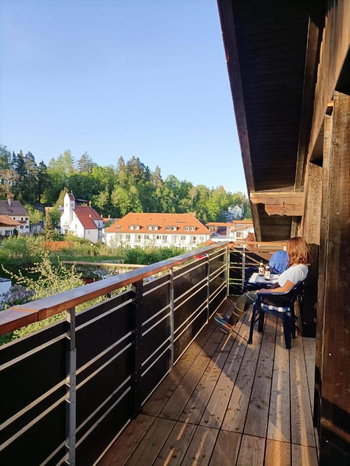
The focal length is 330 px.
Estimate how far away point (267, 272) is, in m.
4.72
